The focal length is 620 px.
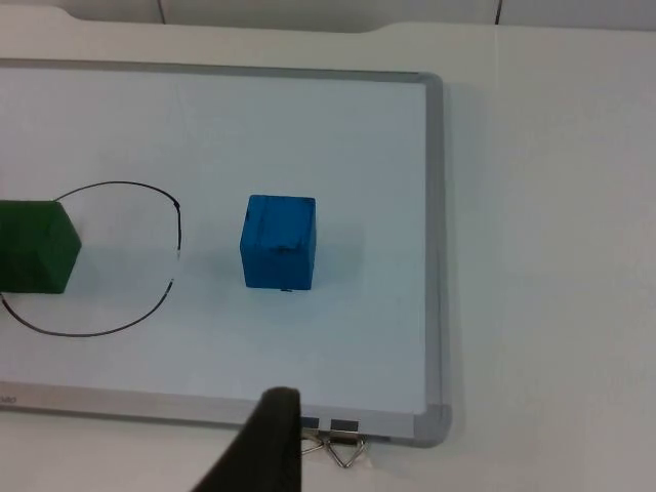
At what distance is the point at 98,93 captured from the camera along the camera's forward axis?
24.57 inches

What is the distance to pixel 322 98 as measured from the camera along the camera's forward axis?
23.88 inches

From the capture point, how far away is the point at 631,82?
0.613 meters

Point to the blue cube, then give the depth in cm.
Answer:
(279, 243), 42.3 cm

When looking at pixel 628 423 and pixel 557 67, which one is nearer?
pixel 628 423

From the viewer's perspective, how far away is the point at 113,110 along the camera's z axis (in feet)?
1.989

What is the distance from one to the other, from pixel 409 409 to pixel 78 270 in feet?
0.887

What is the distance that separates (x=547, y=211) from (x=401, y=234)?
0.123 metres

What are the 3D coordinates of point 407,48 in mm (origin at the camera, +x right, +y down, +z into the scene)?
(85, -228, 666)

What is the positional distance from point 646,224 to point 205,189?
14.11 inches

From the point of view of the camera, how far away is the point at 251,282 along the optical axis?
0.456 meters

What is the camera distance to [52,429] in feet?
1.325

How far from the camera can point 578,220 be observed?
50.2 cm

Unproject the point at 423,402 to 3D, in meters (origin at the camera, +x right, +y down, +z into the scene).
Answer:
(0.062, 0.089, 0.400)

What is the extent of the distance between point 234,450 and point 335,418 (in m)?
0.309

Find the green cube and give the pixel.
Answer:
(36,247)

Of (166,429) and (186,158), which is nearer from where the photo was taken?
(166,429)

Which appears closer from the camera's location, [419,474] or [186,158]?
[419,474]

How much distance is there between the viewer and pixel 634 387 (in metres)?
0.409

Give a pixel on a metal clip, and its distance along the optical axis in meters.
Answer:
(343, 444), 0.390 meters
